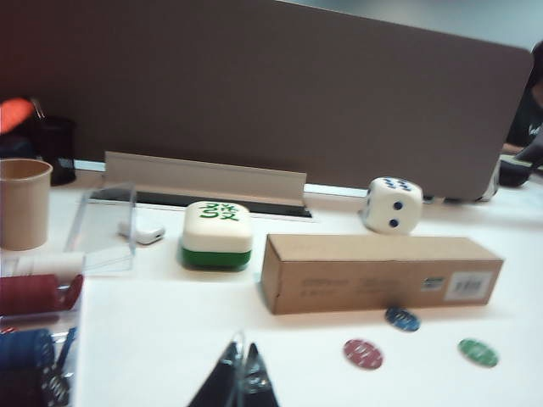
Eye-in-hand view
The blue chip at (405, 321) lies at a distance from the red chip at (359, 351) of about 9 centimeters.
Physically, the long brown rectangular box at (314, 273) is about 30 centimeters in length.
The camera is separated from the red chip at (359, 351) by 38 centimeters.
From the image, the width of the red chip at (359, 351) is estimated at 4 centimeters.
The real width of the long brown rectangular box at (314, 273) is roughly 9 centimeters.
